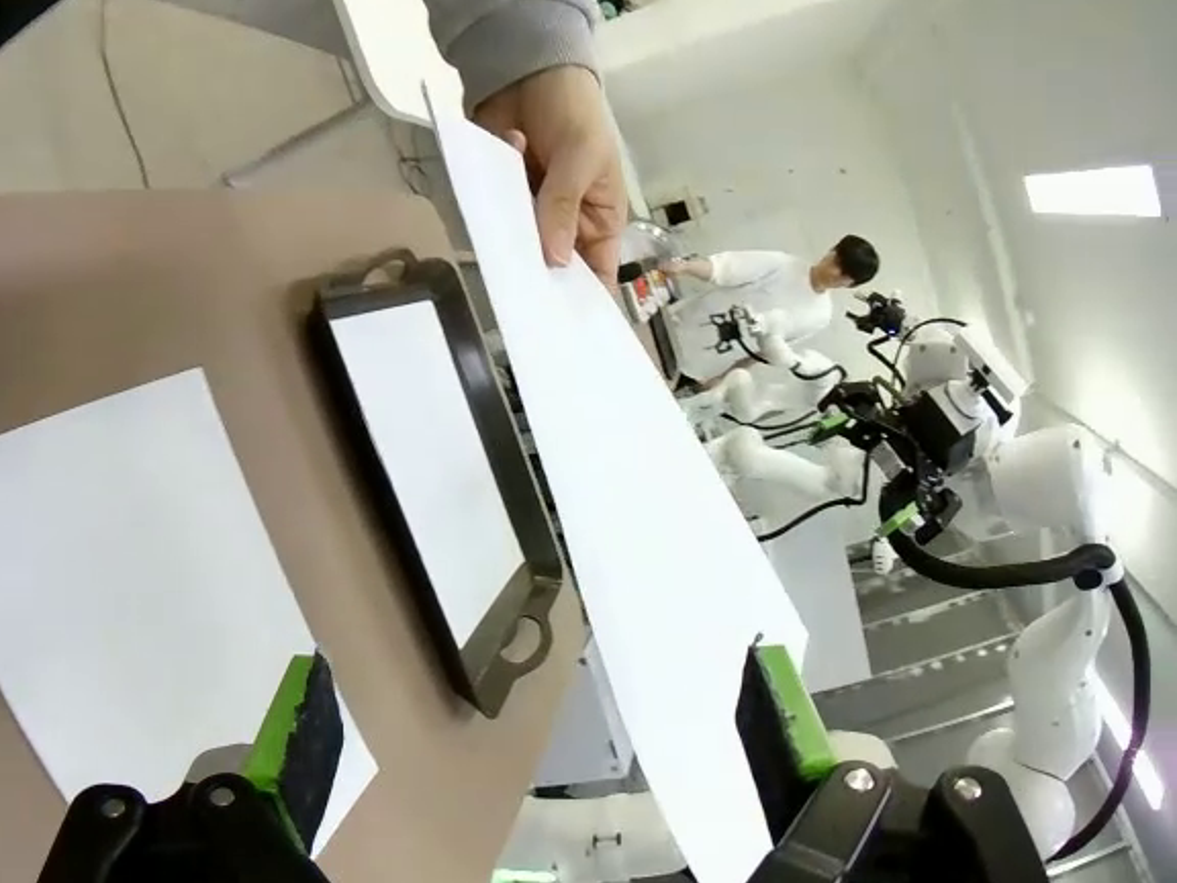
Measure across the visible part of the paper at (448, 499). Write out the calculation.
True span ≈ 29.5 cm
Endpoints: (381, 310), (487, 609)
Apparent span = √((487 − 381)² + (609 − 310)²) = 317 px
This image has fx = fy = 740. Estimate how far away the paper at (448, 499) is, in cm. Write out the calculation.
Depth = focal length × true span ÷ apparent span = 740 × 29.5 ÷ 317 = 68.9 cm
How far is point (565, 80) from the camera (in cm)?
33.7
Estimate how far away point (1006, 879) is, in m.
0.064
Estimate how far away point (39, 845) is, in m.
0.232
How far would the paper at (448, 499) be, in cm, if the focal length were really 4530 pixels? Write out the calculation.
Depth = focal length × true span ÷ apparent span = 4530 × 29.5 ÷ 317 = 421.6 cm
